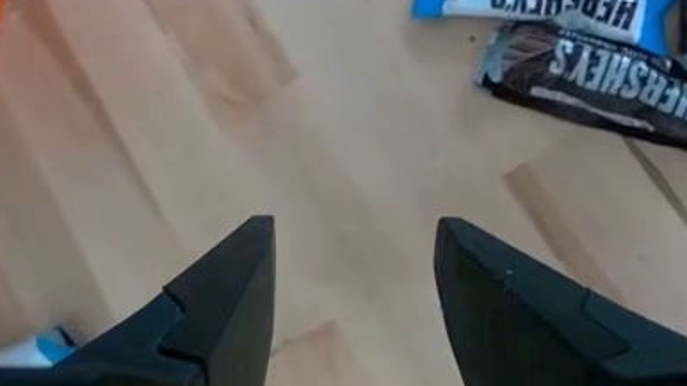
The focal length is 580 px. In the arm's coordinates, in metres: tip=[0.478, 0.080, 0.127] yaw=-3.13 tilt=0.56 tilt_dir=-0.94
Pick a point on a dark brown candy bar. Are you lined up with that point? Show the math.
Dark brown candy bar: at (581, 77)
Where the gripper would land: (453, 226)
Error right in the picture ~ 0.048 m
Error up in the picture ~ 0.052 m
Picture right, in the arm's axes = (cos(yaw), sin(yaw)) = (cos(-3.13), sin(-3.13)) = (-1.000, -0.012)
Picture up, in the arm's axes = (-sin(yaw), cos(yaw)) = (0.012, -1.000)
Move = error right * picture right + error up * picture up = 0.048 * (-1.000, -0.012) + 0.052 * (0.012, -1.000) = (-0.047, -0.053) m
Target = tip + move = (0.478, 0.080) + (-0.047, -0.053) = (0.431, 0.027) m
Distance to move = sqrt((-0.047)**2 + (-0.053)**2) = 0.071 m
Lined up (within 0.02 m)? 0.071 >= 0.02, so no
